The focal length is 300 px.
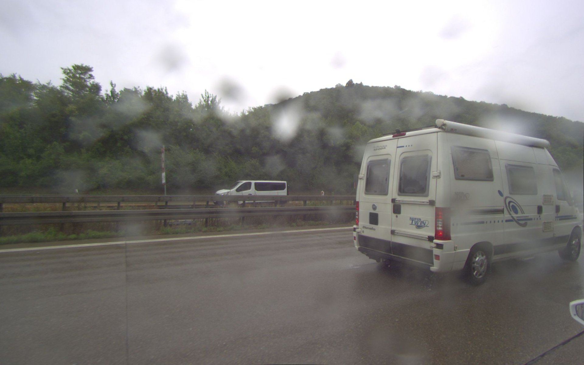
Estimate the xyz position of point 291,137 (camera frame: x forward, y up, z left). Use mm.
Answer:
(44611, 6765, 419)

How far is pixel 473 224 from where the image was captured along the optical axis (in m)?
4.65

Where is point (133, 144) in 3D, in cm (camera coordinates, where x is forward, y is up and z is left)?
(3611, 472, 1934)

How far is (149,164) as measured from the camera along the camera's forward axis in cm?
3231

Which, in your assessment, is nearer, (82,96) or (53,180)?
(53,180)

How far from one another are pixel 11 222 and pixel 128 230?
120 inches

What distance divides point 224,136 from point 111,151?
1234 cm

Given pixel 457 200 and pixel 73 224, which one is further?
pixel 73 224

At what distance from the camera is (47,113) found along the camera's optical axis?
95.0 ft

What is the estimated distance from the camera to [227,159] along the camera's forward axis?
36755 millimetres

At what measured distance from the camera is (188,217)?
33.3 ft

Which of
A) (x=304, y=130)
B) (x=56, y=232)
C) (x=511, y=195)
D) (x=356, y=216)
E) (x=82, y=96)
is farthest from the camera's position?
(x=304, y=130)

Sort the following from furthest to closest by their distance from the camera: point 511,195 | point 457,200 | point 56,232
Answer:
point 56,232
point 511,195
point 457,200

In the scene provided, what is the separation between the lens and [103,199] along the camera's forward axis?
9.66m

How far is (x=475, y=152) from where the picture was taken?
4.85 meters

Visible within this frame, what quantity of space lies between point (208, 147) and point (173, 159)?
660 cm

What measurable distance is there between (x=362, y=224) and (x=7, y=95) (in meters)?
40.4

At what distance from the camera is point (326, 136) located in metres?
42.8

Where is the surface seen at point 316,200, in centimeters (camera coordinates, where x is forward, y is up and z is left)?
(464, -23, -35)

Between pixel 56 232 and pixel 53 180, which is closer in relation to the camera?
pixel 56 232

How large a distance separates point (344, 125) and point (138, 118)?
2866 centimetres

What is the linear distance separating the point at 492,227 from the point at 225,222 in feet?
25.3

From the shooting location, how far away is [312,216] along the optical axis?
15.2 ft
